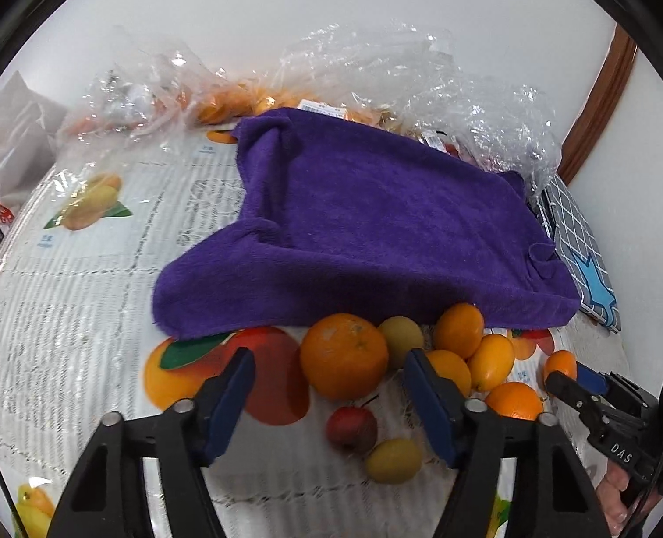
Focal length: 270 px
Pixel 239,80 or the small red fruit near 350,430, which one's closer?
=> the small red fruit near 350,430
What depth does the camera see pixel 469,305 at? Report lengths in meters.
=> 0.148 m
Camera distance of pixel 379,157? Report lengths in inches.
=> 11.0 in
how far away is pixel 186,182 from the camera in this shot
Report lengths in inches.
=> 7.4 in
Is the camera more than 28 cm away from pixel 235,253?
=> no
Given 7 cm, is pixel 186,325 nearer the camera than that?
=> no
